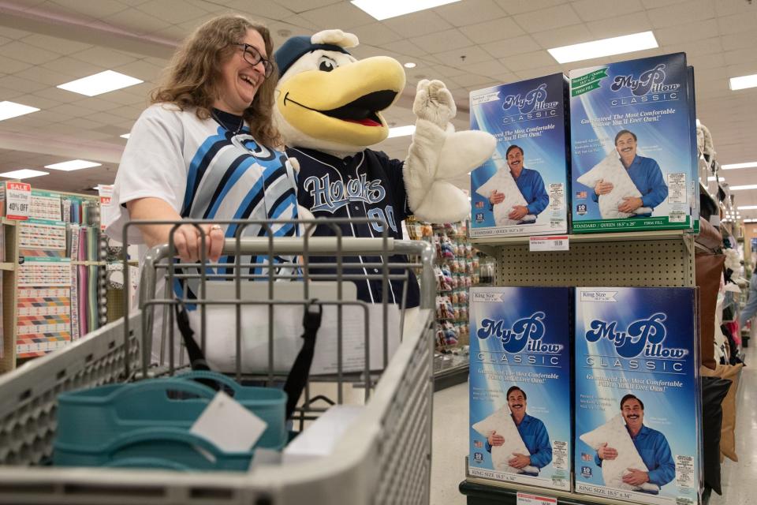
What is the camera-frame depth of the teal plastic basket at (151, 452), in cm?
63.5
